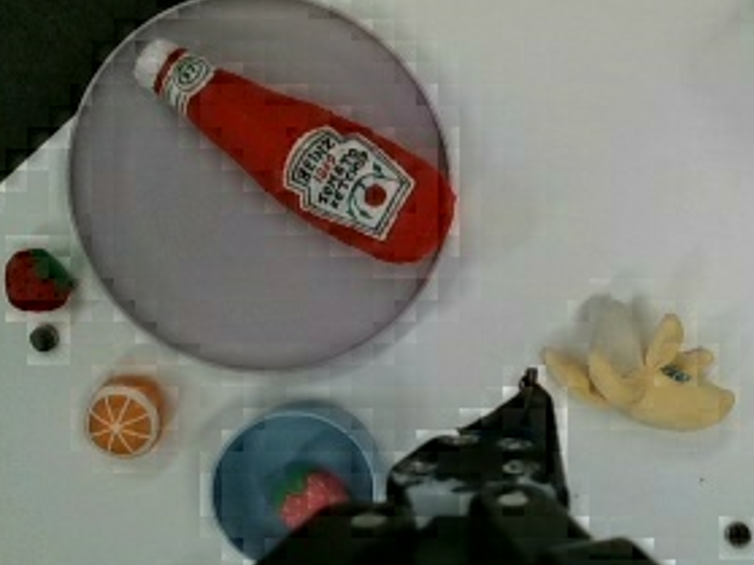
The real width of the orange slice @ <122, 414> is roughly 0.049 m.
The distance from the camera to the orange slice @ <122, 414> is 0.556 m.
